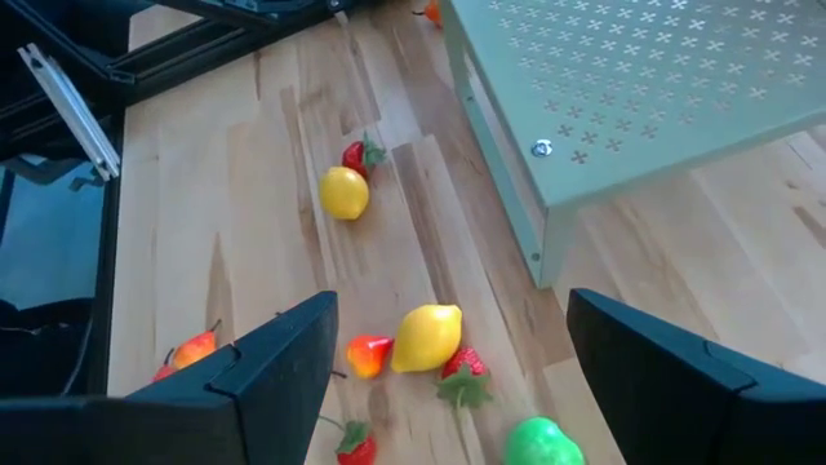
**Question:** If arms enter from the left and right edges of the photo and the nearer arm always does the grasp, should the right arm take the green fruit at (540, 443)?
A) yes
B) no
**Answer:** A

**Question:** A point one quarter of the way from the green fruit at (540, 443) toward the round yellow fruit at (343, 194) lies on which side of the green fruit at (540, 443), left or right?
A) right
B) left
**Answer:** B

